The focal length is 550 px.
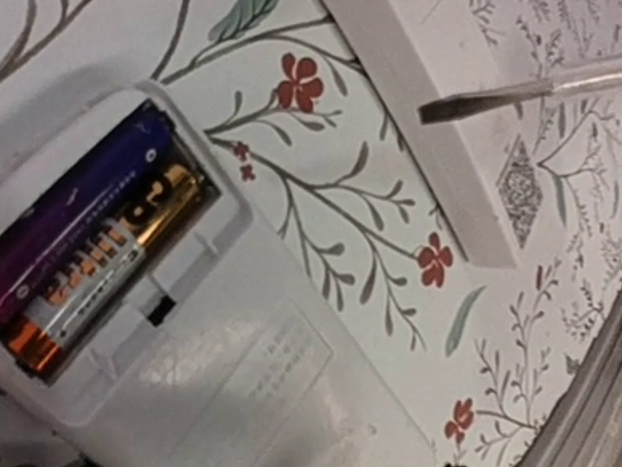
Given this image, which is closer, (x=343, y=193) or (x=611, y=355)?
(x=343, y=193)

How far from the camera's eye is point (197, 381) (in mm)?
91

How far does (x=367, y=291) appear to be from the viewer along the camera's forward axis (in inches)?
5.79

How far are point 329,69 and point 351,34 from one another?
11 millimetres

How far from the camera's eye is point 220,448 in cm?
9.4

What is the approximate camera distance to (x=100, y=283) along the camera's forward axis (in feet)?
0.27

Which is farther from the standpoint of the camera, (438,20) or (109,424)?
(438,20)

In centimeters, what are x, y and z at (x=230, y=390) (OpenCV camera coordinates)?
(-1.4, 2.8, 9.5)

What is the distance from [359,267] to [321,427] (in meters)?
0.05

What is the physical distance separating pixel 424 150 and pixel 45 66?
103 mm

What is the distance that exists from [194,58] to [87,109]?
3.3 cm

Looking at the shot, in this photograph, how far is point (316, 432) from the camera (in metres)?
0.11

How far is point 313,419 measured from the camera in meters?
0.11

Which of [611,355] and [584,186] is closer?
[584,186]

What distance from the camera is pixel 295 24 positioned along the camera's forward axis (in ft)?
0.41

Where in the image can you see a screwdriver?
(597,79)

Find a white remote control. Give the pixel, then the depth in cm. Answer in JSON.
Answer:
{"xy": [262, 402], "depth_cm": 9.9}

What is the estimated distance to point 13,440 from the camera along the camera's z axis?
0.272ft

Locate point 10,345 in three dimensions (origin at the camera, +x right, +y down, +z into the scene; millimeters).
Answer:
(-44, 17, 71)
